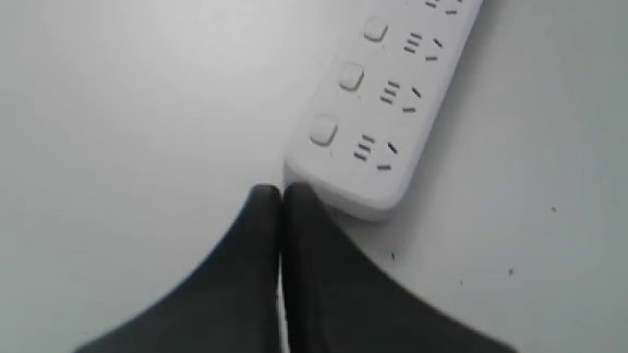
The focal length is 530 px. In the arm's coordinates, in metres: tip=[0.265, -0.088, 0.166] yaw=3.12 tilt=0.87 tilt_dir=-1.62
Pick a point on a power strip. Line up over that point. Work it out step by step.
Power strip: at (358, 142)
Where the gripper would land: (265, 335)
Error right in the picture ≈ 0.051 m
Error up in the picture ≈ 0.099 m
Picture right, in the arm's axes = (cos(yaw), sin(yaw)) = (cos(3.12), sin(3.12)) = (-1.000, 0.022)
Picture up, in the arm's axes = (-sin(yaw), cos(yaw)) = (-0.022, -1.000)
Move = error right × picture right + error up × picture up = 0.051 × (-1.000, 0.022) + 0.099 × (-0.022, -1.000) = (-0.053, -0.098) m
Goal = tip + move = (0.265, -0.088) + (-0.053, -0.098) = (0.212, -0.186) m
Distance to move = √((-0.053)² + (-0.098)²) = 0.111 m
Already lined up (within 0.02 m)? 0.111 ≥ 0.02, so no
